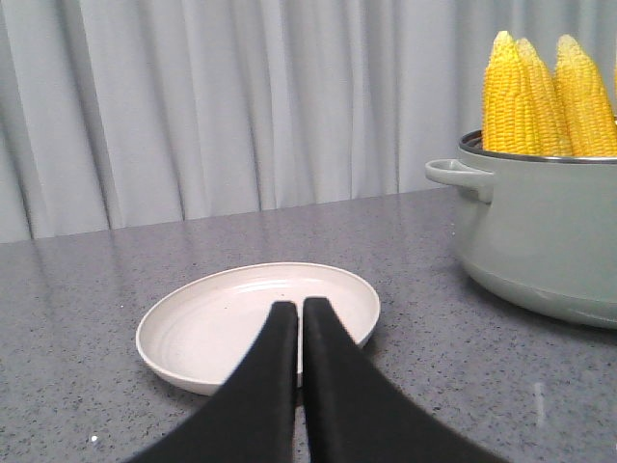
Q1. depth of the cream plate @ (198, 323)
A1. 42.1 centimetres.

Q2. From where the camera is, is the spot at pixel (25, 379) the more distant one compared to the spot at pixel (308, 88)? Write 1 for yes and 0 for no.
A2. 0

Q3. Quick sanity check: the spot at pixel (286, 131) more than 100 centimetres out from the camera? Write 1 for yes and 0 for no.
A3. 0

Q4. what depth is the spot at pixel (380, 246) at
A4. 58.6 centimetres.

Q5. Could you estimate how far the spot at pixel (269, 31) is from the camera?
A5. 72.8 centimetres.

Q6. What's farther from the viewpoint: the spot at pixel (451, 279) or the spot at pixel (186, 358)?
A6. The spot at pixel (451, 279).

